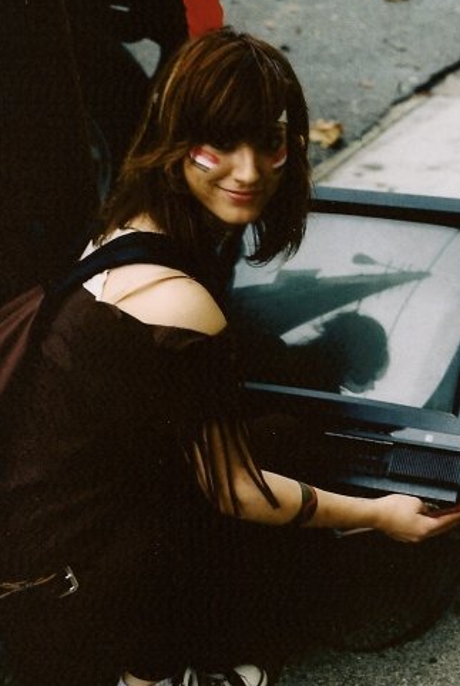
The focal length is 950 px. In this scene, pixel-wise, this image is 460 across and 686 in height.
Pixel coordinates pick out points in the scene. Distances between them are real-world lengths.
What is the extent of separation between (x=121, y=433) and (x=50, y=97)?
848 mm

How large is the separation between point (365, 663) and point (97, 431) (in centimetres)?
89

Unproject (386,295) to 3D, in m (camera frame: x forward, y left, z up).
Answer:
(2.15, -0.36, 0.11)

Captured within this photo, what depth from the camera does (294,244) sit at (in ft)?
6.36

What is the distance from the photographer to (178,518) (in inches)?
69.9

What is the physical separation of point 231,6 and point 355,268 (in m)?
3.66

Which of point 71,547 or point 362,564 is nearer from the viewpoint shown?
point 71,547

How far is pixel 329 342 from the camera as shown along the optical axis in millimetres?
2103

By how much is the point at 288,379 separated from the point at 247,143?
0.60m

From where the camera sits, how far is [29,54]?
202cm

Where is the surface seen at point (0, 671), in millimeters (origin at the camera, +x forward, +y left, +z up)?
(2161, 524, -750)

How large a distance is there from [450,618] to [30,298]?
1.19 m

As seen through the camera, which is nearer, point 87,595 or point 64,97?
point 87,595

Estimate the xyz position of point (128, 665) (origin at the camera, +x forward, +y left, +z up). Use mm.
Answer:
(1932, 207, -661)

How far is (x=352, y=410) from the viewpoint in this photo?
1.92 meters

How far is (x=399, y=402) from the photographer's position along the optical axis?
1985 mm

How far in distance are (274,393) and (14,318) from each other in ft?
1.85

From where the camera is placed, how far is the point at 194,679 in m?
2.02

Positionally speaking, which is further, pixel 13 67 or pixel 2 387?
pixel 13 67

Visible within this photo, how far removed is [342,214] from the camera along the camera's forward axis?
230 centimetres

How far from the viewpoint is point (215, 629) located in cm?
205
